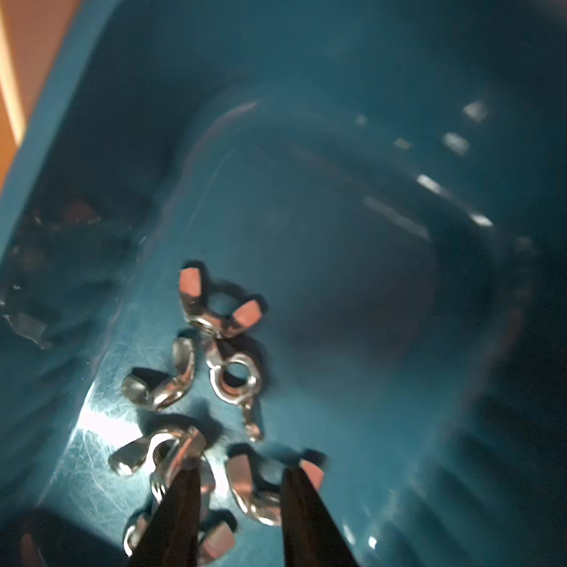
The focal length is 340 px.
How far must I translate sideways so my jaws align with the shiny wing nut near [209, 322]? left 1.1 cm
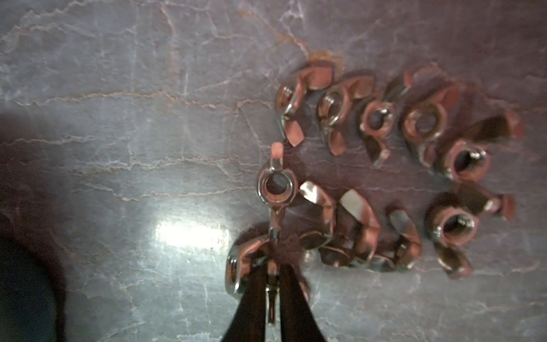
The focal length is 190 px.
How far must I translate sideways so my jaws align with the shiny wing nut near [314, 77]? right 1.8 cm
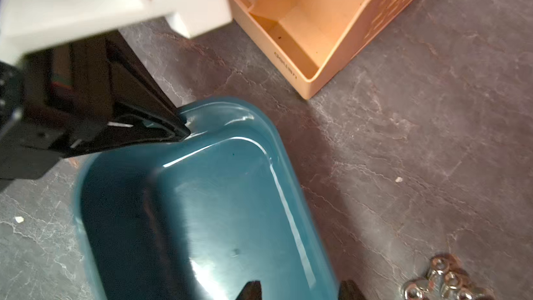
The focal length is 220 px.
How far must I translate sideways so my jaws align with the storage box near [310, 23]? right 1.2 cm
